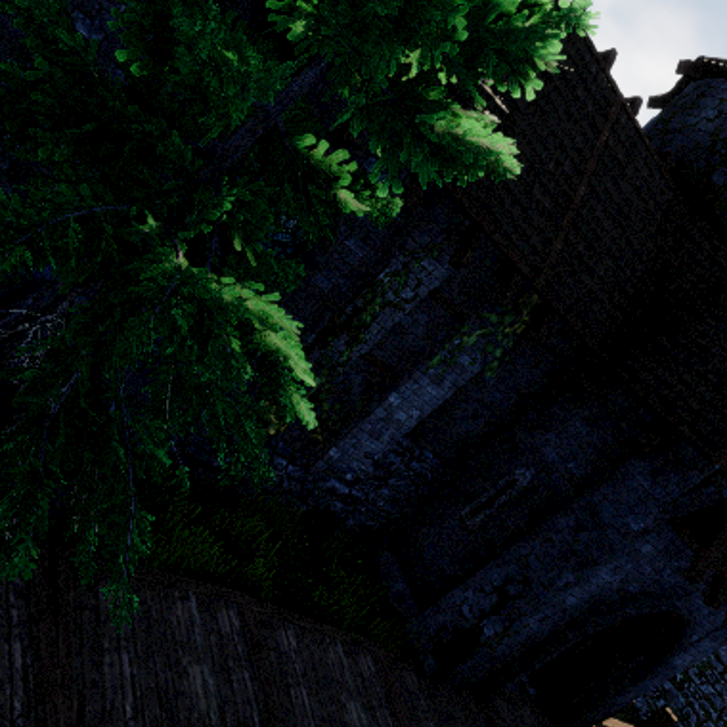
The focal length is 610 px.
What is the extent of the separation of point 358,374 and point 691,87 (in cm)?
1065

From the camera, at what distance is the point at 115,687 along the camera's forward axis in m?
6.01

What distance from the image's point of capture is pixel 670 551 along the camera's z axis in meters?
11.1

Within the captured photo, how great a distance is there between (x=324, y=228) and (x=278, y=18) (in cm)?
177

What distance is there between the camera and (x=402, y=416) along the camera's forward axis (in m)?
11.2

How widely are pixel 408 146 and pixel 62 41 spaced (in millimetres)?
2649

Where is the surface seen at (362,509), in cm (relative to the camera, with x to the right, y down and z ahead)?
(-10, 286, 1233)

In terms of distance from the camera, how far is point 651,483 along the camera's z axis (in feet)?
34.2

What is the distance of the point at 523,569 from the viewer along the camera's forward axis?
1103 cm

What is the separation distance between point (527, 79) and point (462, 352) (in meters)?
6.20

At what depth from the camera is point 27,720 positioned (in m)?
5.10

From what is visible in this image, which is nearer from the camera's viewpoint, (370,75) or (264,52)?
(370,75)

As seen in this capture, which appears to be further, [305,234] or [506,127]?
[506,127]

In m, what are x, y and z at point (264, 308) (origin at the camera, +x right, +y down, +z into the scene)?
(-0.75, -0.41, 4.48)

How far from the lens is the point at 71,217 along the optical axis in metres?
3.45

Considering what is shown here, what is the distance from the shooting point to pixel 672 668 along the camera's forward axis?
14420 mm

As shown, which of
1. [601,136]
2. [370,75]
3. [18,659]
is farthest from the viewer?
[601,136]

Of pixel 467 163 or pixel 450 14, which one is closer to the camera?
pixel 450 14

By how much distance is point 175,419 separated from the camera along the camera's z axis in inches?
233

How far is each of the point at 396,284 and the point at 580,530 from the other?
16.8 ft

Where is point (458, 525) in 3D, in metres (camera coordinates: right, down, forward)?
(1.74, 3.11, 12.43)

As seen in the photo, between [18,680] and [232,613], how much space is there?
3.26m

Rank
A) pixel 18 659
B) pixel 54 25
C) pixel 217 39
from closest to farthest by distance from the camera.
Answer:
pixel 217 39 < pixel 54 25 < pixel 18 659
